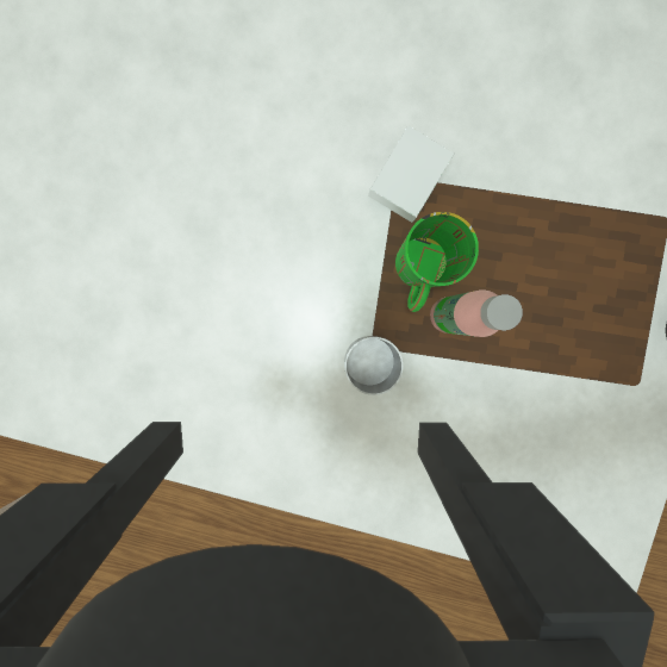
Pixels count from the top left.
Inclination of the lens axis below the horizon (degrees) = 88
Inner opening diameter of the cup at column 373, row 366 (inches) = 2.4
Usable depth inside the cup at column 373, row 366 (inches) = 1.8
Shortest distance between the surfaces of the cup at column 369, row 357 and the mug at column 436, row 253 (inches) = 1.6
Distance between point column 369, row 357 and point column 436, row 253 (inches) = 6.0
